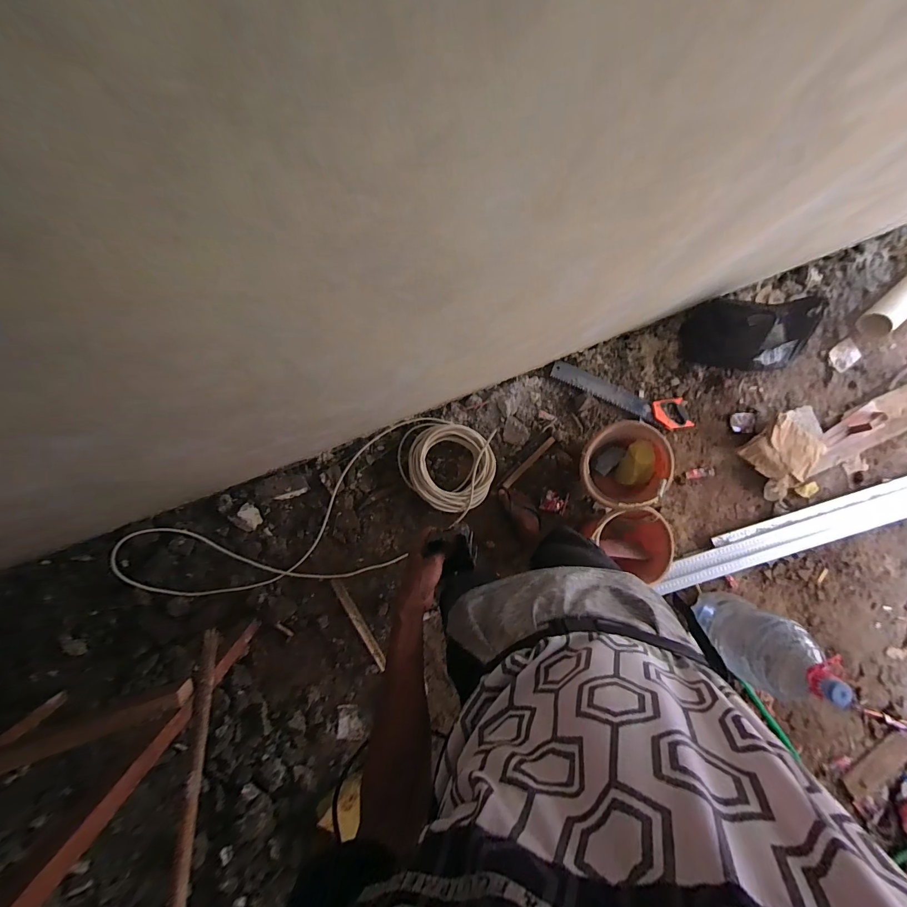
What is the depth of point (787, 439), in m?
1.427
